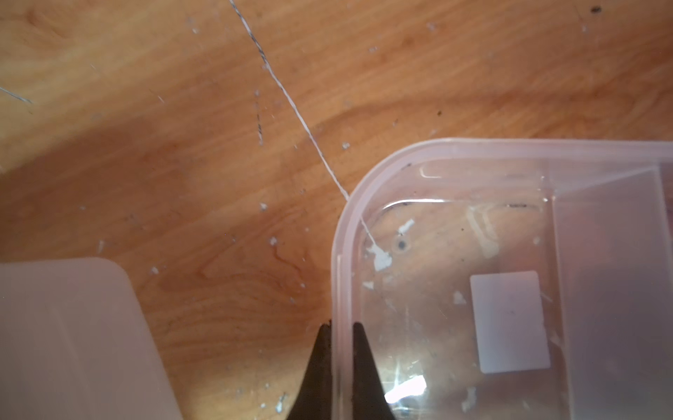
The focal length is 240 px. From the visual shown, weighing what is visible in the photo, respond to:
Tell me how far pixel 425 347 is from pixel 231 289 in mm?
103

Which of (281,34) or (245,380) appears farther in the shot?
(281,34)

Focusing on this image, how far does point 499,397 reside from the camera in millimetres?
116

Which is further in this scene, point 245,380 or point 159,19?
point 159,19

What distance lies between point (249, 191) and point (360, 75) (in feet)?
0.287

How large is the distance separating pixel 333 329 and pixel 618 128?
0.181 meters

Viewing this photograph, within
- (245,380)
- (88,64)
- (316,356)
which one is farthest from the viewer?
(88,64)

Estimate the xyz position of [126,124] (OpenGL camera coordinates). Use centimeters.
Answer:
(-12.2, 4.2, -13.4)

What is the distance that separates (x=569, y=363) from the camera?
0.117 meters

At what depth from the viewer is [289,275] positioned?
12.4 centimetres

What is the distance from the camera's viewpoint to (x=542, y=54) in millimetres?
135

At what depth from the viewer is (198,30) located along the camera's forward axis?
0.140 metres

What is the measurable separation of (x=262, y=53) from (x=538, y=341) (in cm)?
20.7

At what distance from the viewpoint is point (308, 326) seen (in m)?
0.121

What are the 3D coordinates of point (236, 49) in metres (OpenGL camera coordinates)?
(-0.061, 0.084, -0.138)

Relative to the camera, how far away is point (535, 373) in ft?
0.382

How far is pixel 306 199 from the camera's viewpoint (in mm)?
128

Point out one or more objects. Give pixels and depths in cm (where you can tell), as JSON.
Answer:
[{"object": "white sticker", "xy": [510, 322], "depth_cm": 11.9}, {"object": "divided lunch box", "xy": [510, 146]}]
